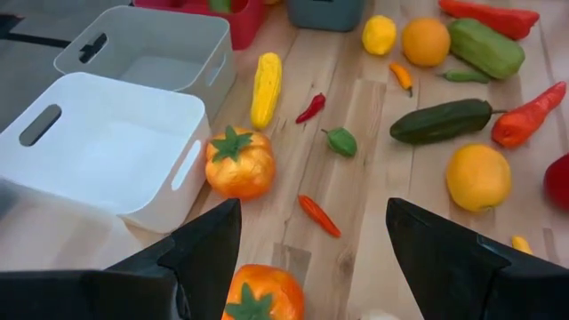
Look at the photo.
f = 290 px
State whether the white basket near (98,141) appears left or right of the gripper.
Left.

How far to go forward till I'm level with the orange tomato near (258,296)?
2.9 in.

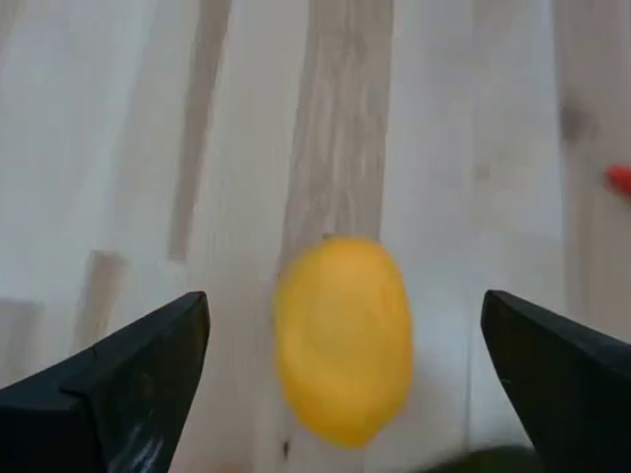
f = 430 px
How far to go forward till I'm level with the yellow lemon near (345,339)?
1.0 in.

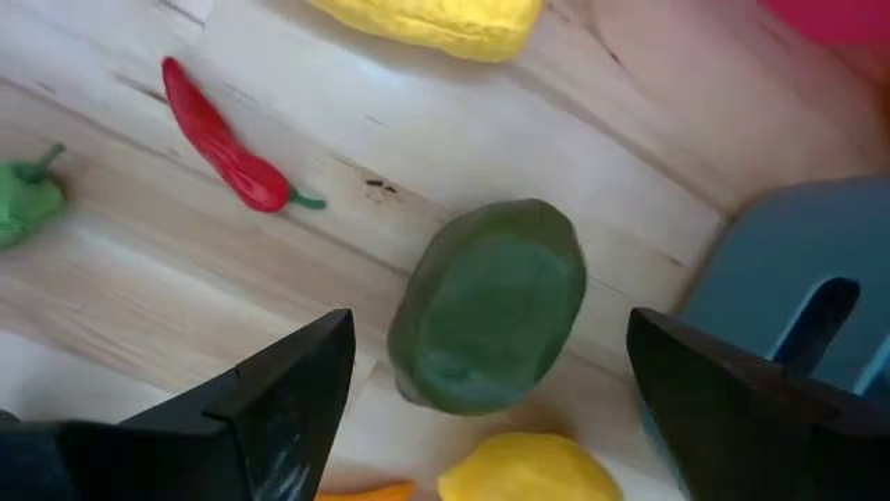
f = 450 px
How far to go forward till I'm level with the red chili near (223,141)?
1.8 in.

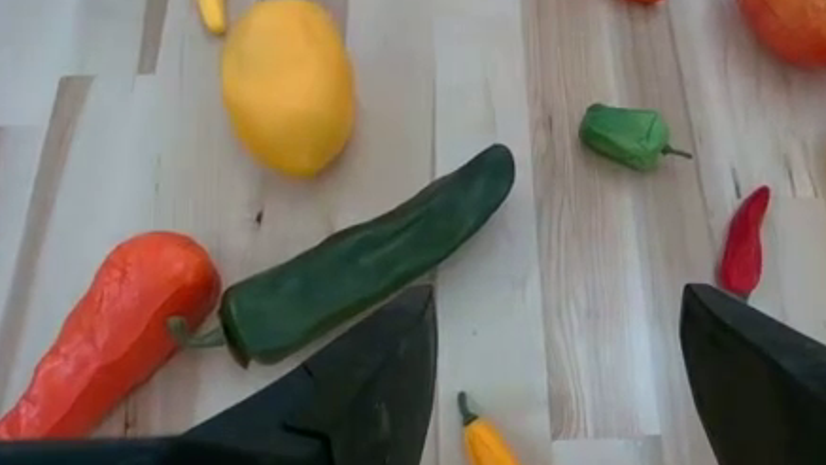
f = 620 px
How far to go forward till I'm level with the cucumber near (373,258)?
4.5 in.

